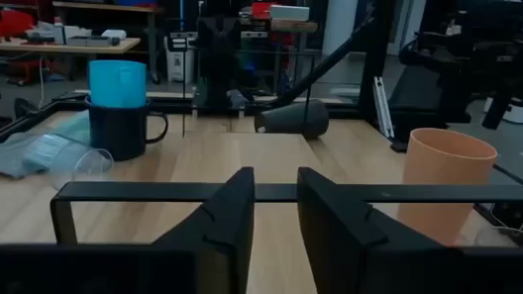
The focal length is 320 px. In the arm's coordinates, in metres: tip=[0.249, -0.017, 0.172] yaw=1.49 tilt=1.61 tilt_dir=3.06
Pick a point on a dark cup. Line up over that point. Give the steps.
Dark cup: pixel (118, 123)
Going straight down, the gripper lands: below the image
Error right in the image ≈ -0.210 m
Error up in the image ≈ 0.370 m
Image right, in the arm's axes = (cos(yaw), sin(yaw)) = (cos(1.49), sin(1.49)) = (0.081, 0.997)
Image up, in the arm's axes = (-sin(yaw), cos(yaw)) = (-0.997, 0.081)
Move = error right × image right + error up × image up = -0.210 × (0.081, 0.997) + 0.370 × (-0.997, 0.081) = (-0.386, -0.179) m
New position = tip + move = (0.249, -0.017) + (-0.386, -0.179) = (-0.137, -0.196) m
Length of the move = √((-0.386)² + (-0.179)²) = 0.425 m
Lined up before moving (within 0.02 m)? 0.425 ≥ 0.02, so no
